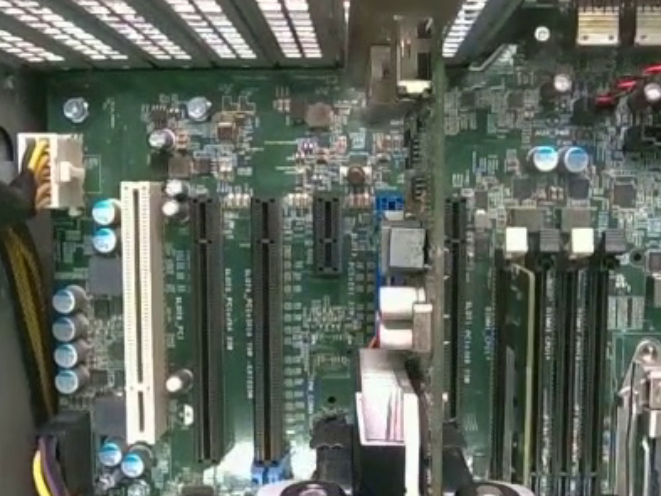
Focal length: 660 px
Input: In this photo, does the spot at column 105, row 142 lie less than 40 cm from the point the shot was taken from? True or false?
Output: true
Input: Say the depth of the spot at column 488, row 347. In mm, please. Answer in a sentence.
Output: The range from the camera to the spot at column 488, row 347 is 221 mm.
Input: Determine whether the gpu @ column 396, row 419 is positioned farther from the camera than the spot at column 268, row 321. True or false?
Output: false
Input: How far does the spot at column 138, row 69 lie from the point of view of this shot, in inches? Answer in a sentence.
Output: The distance from the camera to the spot at column 138, row 69 is 8.8 in.
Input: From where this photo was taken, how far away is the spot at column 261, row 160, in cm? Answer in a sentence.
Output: The distance from the camera to the spot at column 261, row 160 is 22.2 cm.
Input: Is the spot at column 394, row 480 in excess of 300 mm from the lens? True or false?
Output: false
